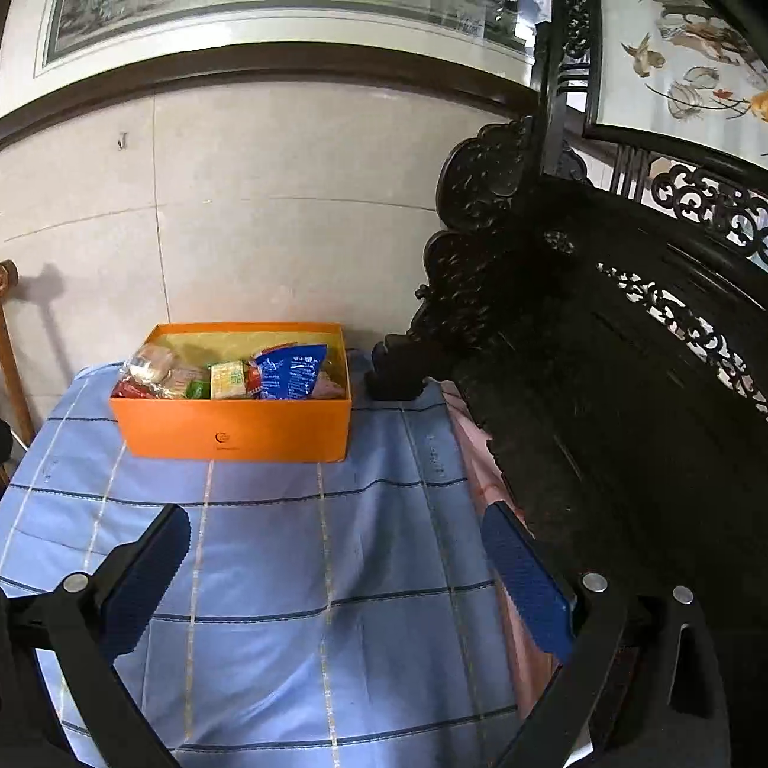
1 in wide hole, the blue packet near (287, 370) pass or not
No
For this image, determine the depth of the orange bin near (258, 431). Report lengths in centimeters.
Around 46.0 cm
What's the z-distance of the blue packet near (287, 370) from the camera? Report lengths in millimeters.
Around 449 mm
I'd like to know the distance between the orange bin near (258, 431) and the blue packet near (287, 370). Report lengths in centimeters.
Around 8.7 cm
